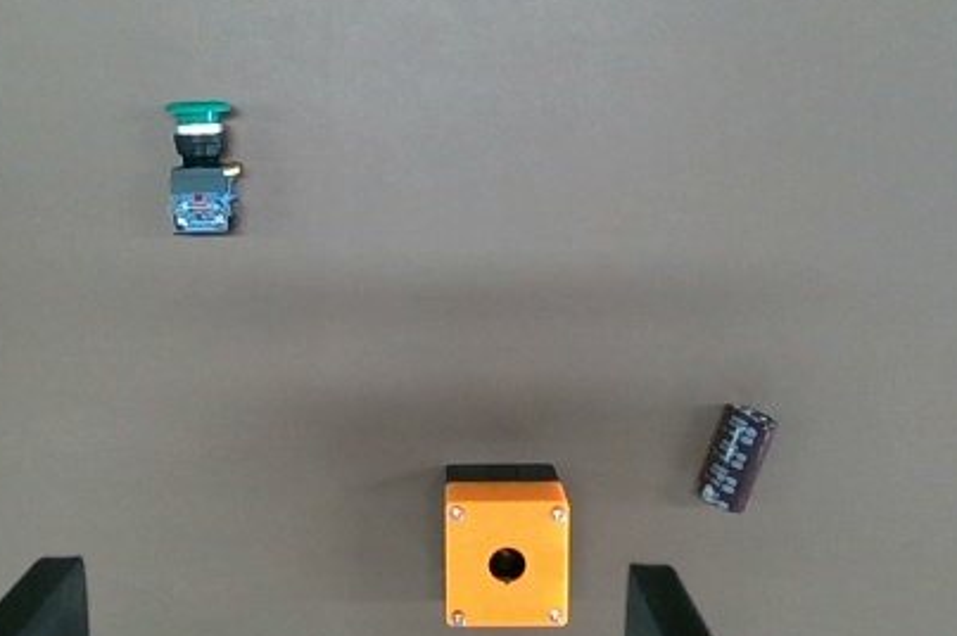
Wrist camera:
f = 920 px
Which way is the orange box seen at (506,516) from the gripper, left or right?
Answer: Right.
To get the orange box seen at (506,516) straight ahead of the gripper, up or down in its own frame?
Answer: Down.
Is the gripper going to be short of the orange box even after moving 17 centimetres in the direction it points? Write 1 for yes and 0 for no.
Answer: 1
